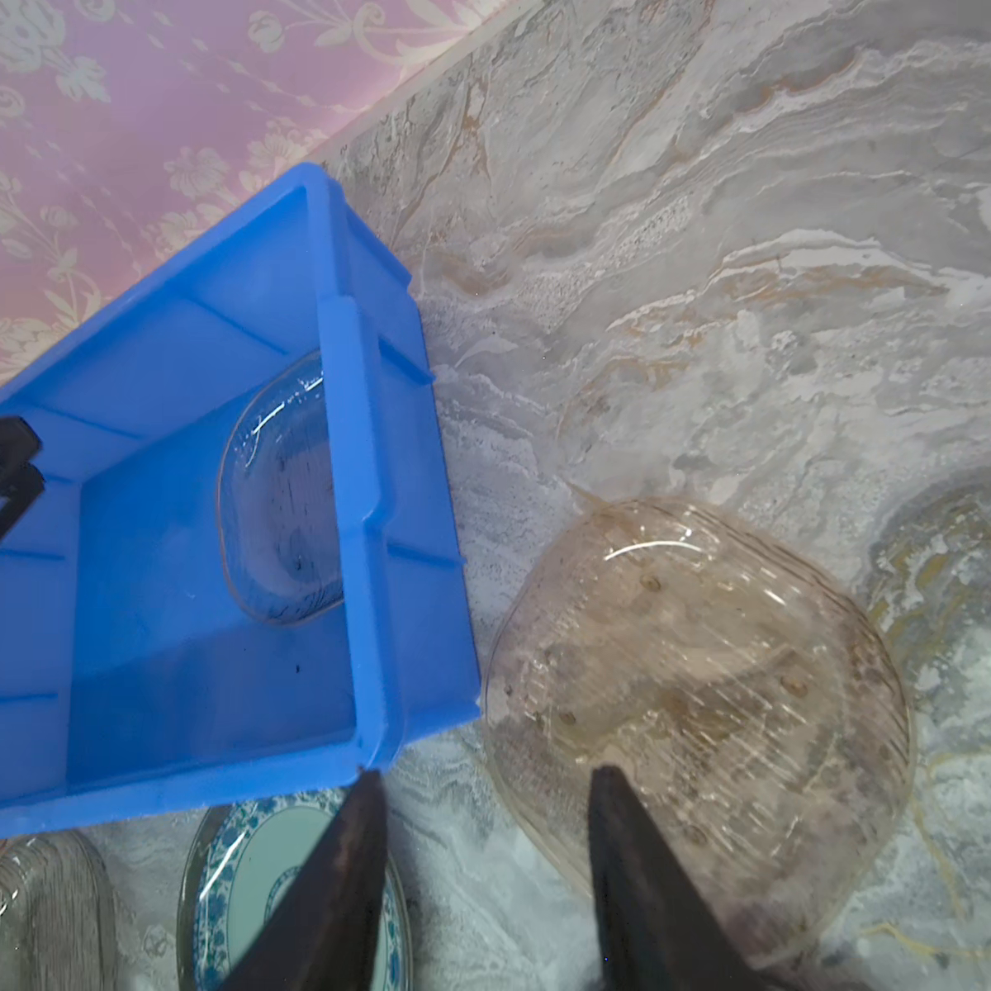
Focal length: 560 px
- In the image, to point at the teal patterned plate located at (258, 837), up or down for the end effector?
1: down
2: up
- 1: down
- lateral delta fingertips to the blue plastic bin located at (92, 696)
1: right 0.272 metres
2: left 0.272 metres
- 2: left 0.272 metres
- How far should you strafe to line up with the teal patterned plate?
1: right 0.123 metres
2: left 0.123 metres
- 2: left 0.123 metres
- How far forward must the end effector still travel before its fingertips draw level with the teal patterned plate?
1: 0.132 metres
2: 0.603 metres
3: 0.282 metres
4: 0.062 metres
- 1: 0.132 metres
- How far ahead of the fingertips, in the direction they point, is the blue plastic bin?
1: 0.227 metres
2: 0.445 metres
- 1: 0.227 metres
